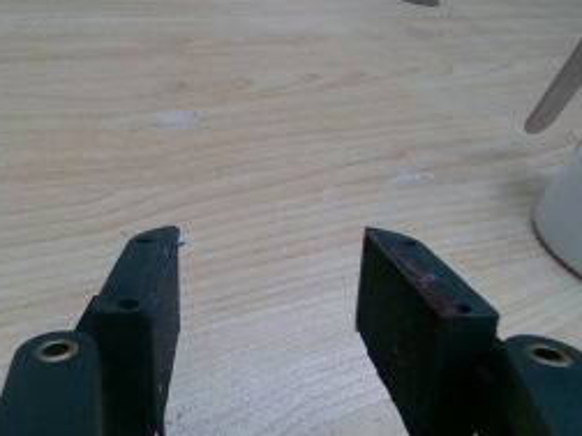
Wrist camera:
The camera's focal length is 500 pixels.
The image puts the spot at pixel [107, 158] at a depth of 22.1 cm.
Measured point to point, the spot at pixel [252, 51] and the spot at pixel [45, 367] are 31.5 cm apart.
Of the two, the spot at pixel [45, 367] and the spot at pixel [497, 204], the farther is the spot at pixel [497, 204].
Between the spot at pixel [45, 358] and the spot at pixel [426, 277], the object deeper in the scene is the spot at pixel [426, 277].
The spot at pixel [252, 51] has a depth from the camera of 34.5 cm.
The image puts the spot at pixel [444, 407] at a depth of 7.8 cm.
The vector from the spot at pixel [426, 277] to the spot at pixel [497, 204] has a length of 19.0 cm.
